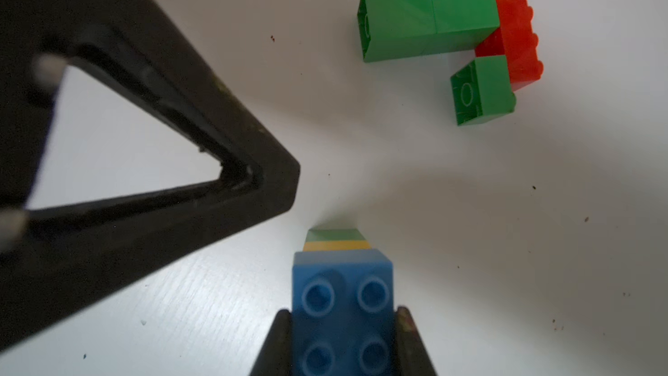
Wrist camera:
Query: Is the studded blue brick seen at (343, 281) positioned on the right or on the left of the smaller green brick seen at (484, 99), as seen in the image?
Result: left
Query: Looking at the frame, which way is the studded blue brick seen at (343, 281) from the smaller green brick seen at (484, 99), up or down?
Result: down
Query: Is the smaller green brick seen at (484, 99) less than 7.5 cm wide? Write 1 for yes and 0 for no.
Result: 1
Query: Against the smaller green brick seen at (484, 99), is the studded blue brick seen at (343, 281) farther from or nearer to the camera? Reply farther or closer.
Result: closer
